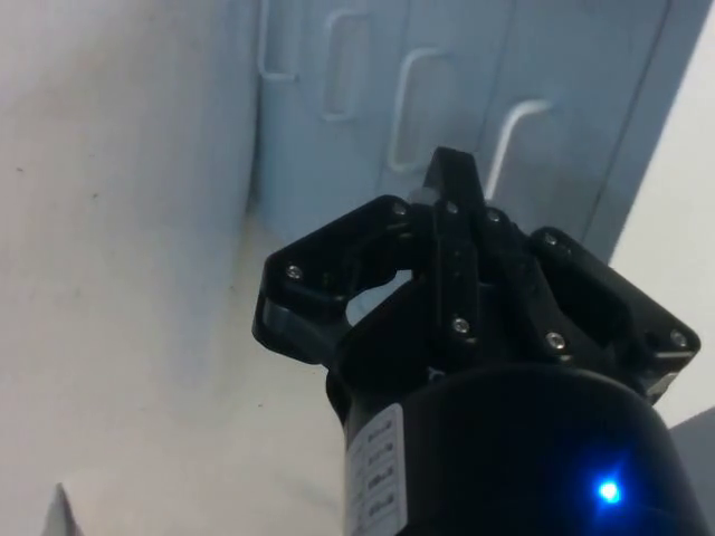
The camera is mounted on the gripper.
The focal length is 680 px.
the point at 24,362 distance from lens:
22.1 inches
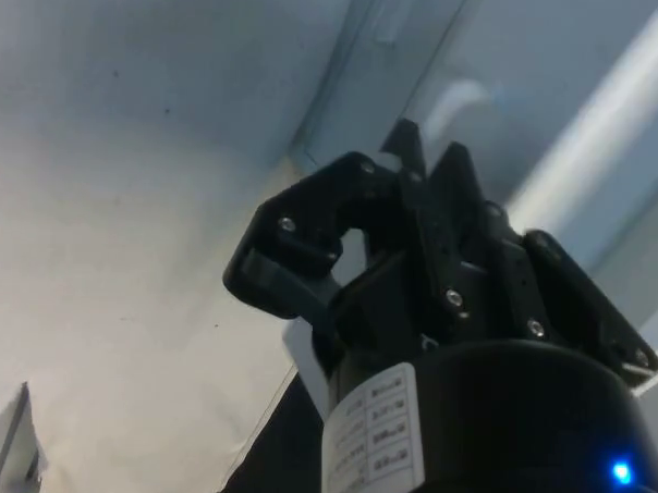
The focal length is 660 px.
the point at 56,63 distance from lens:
16.6 inches
